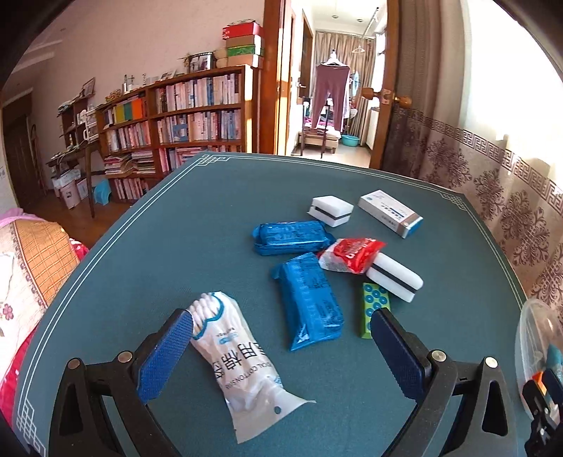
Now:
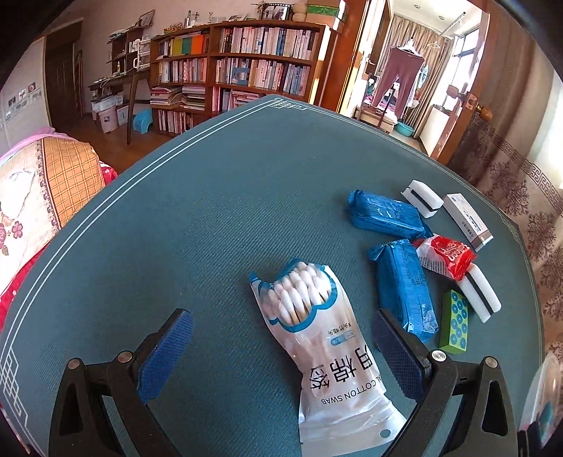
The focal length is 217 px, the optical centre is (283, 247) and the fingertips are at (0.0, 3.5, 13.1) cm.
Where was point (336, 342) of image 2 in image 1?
[223, 342]
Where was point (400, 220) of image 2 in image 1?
[298, 238]
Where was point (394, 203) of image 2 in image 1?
[295, 224]
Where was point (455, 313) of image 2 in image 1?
[370, 302]
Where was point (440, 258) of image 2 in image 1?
[341, 260]
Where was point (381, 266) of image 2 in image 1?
[281, 282]
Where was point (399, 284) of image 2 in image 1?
[295, 292]
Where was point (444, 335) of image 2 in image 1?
[363, 324]
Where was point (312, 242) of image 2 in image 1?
[227, 275]
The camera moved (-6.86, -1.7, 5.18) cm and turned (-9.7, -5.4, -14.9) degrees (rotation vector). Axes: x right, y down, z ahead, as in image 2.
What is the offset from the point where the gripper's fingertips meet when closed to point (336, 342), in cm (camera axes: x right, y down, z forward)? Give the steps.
In image 1: (223, 342)
Lens distortion: too large to triangulate
Estimated depth ≈ 10.1 cm
Right of the camera ≈ 2.7 cm
Down from the camera ≈ 4.9 cm
Offset = (right, down, depth) - fingertips = (2.7, 4.9, 10.1) - (0.0, 3.5, 13.1) = (2.7, 1.4, -3.0) cm
Is that point where the fingertips would close? maybe
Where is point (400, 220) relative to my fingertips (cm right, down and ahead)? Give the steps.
In image 1: (298, 238)
Lens distortion: too large to triangulate
Estimated depth ≈ 19.5 cm
Right of the camera ≈ 11.8 cm
Down from the camera ≈ -2.7 cm
Offset = (right, down, depth) - fingertips = (11.8, -2.7, 19.5) - (0.0, 3.5, 13.1) = (11.8, -6.2, 6.4) cm
Is that point where the fingertips would close? no
